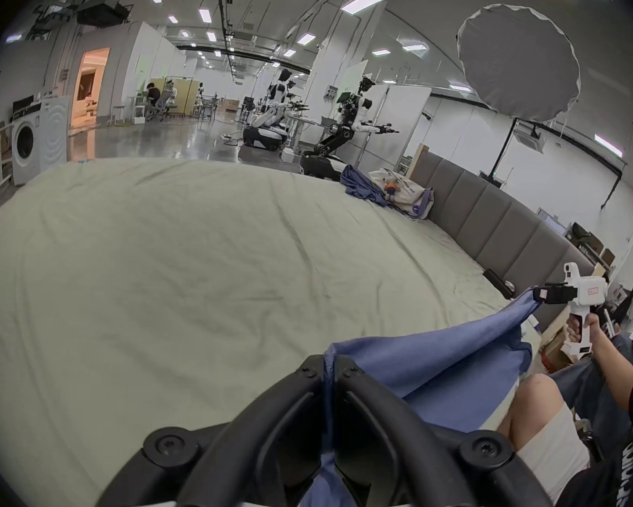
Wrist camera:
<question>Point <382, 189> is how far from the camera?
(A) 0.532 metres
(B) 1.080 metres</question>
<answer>(B)</answer>
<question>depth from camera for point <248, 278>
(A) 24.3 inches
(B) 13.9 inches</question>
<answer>(B)</answer>
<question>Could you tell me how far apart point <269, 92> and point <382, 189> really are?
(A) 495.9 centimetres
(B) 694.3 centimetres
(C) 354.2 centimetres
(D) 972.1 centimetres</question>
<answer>(C)</answer>
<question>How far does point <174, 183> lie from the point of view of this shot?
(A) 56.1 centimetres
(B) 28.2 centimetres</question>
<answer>(A)</answer>
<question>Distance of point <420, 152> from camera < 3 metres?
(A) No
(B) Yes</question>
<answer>(B)</answer>
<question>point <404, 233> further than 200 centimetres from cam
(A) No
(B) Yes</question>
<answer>(A)</answer>
